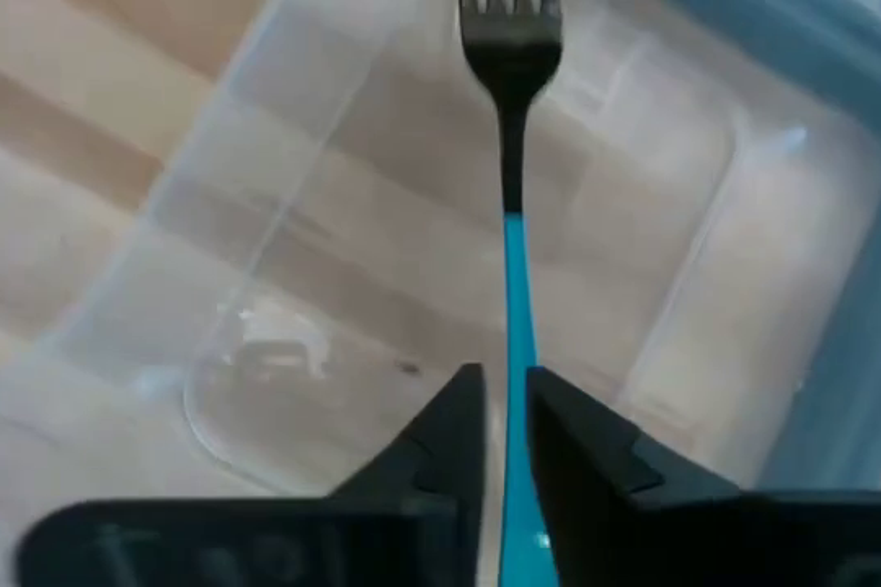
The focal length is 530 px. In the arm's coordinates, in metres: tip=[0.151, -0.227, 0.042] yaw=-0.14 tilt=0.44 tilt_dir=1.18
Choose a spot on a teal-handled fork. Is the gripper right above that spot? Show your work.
Teal-handled fork: at (529, 62)
Where the gripper would land: (475, 367)
Error right in the picture ≈ 0.007 m
Error up in the picture ≈ 0.076 m
Picture right, in the arm's axes = (cos(yaw), sin(yaw)) = (cos(-0.14), sin(-0.14)) = (0.990, -0.140)
Picture up, in the arm's axes = (-sin(yaw), cos(yaw)) = (0.140, 0.990)
Move = error right × picture right + error up × picture up = 0.007 × (0.990, -0.140) + 0.076 × (0.140, 0.990) = (0.018, 0.074) m
Goal = tip + move = (0.151, -0.227) + (0.018, 0.074) = (0.169, -0.153) m
Length of the move = √(0.018² + 0.074²) = 0.076 m
Lined up (within 0.02 m)? 0.076 ≥ 0.02, so no
